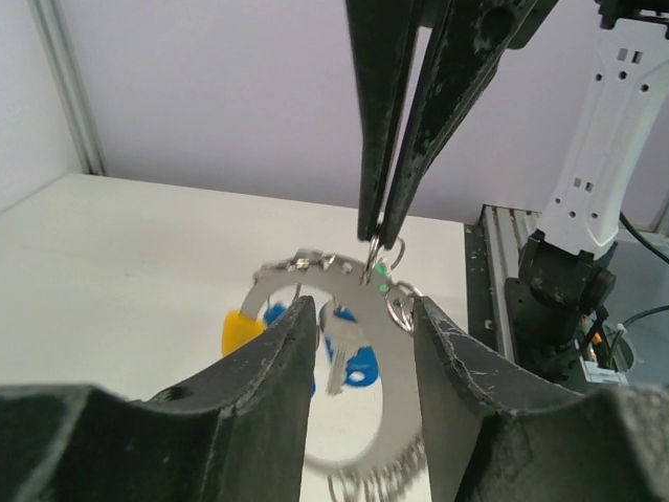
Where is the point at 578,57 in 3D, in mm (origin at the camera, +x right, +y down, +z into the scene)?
(351, -279, 620)

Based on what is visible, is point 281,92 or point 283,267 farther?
point 281,92

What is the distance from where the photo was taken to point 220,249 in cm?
65.3

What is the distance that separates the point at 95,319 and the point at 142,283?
7.2 centimetres

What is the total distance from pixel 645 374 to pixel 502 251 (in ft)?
0.83

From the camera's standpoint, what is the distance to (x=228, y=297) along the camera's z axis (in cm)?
57.0

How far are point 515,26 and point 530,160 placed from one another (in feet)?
2.25

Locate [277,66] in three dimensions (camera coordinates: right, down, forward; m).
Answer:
(-0.087, -0.291, 0.722)

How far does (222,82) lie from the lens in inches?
29.70

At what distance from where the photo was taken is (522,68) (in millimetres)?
643

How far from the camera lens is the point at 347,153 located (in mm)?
776

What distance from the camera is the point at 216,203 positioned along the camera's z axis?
0.76 meters

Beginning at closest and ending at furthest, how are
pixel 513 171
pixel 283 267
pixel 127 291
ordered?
pixel 283 267 → pixel 127 291 → pixel 513 171

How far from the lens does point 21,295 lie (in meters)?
0.57

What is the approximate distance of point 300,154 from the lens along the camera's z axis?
2.607ft

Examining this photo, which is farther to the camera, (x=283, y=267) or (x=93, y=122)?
(x=93, y=122)

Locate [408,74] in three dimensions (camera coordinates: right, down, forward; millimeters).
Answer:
(19, -46, 116)

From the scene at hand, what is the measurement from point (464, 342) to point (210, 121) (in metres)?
0.78

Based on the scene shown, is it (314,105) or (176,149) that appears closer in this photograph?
(314,105)

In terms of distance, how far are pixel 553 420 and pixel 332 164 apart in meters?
0.77

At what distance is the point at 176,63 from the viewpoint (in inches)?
29.65

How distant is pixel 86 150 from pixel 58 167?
0.202ft

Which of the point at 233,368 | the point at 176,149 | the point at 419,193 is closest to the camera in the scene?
the point at 233,368
